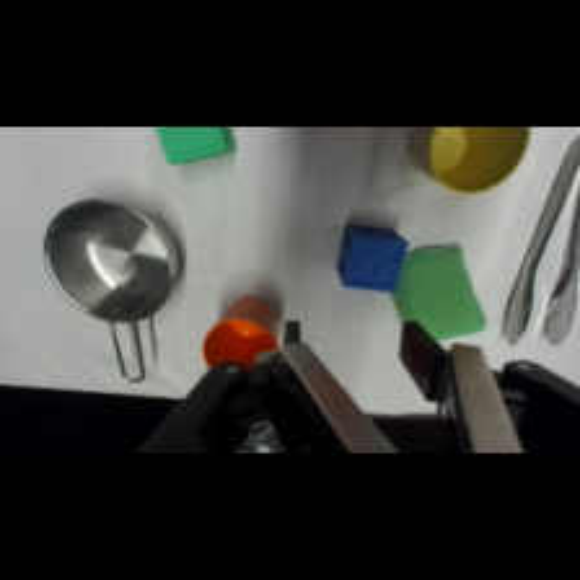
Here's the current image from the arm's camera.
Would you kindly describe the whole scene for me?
A gripper reaches in from the bottom of the view over a white surface. Several kitchen-style and toy-like items are spread out there, including a shiny metal pan, some cups, colourful blocks, a flat green item and metal tongs. Black bands run along the top and bottom of the picture.
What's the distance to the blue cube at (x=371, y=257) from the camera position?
320 millimeters
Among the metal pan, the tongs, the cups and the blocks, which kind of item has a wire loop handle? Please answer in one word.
Pan
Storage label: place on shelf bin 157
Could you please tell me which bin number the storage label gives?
The label gives bin 157.
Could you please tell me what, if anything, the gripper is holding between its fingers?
Nothing between its fingers
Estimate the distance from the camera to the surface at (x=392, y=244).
315 millimeters
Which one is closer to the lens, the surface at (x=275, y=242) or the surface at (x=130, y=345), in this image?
The surface at (x=275, y=242)
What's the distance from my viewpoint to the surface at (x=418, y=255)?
356 millimeters
